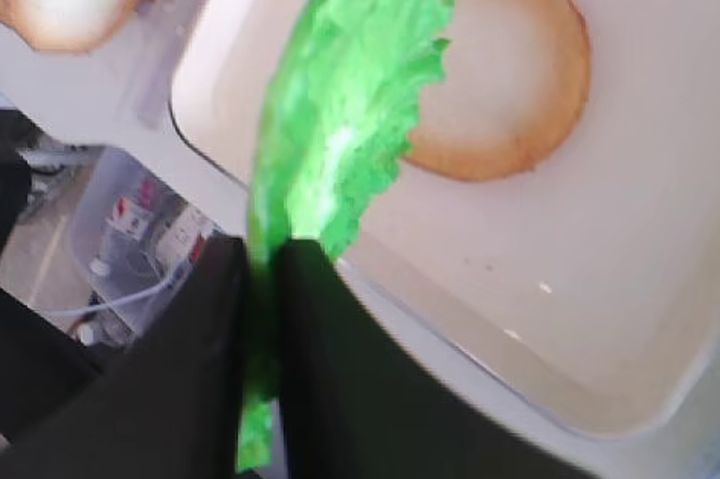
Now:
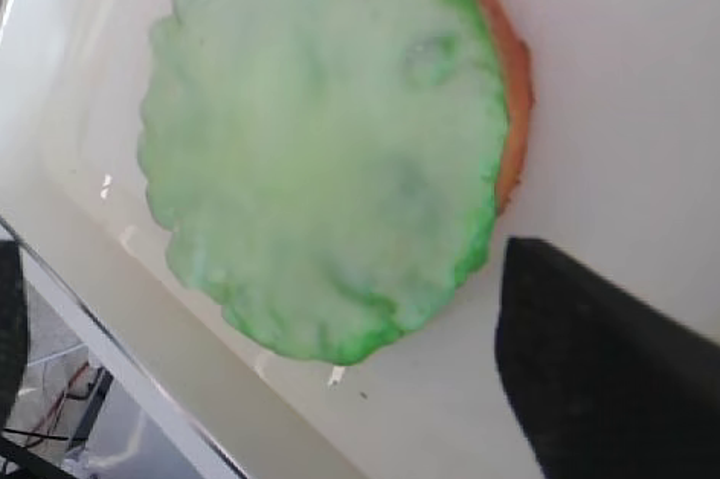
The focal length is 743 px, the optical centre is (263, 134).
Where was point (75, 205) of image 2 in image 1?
[247, 141]
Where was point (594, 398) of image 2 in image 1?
on the gripper
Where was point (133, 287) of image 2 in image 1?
hidden
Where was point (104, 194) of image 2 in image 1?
hidden
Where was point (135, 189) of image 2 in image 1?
hidden
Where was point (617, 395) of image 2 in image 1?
on the gripper
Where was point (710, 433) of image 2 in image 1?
on the gripper
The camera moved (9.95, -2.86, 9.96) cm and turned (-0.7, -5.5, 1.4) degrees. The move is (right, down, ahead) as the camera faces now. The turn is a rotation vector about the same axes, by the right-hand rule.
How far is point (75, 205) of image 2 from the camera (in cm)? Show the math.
Same point in image 1: (247, 141)
Lens distortion: small
Corrected for the turn = (247, 141) rotated by (0.7, 5.5, -1.4) degrees = (318, 131)
Disparity in x = 318 - 75 = 243 px
Pixels from centre = 318 - 263 = 55 px
Depth = (focal length * move right - pixels from centre * move ahead) / disparity = (743 * 9.95 - 55 * 9.96) / 243 = (7392.85 - 547.8) / 243 = 6845.05 / 243 = 28.2 cm
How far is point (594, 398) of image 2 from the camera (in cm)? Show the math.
Same point in image 1: it moves with the camera, so can't triangulate
Depth by eye ≈ 9.2 cm
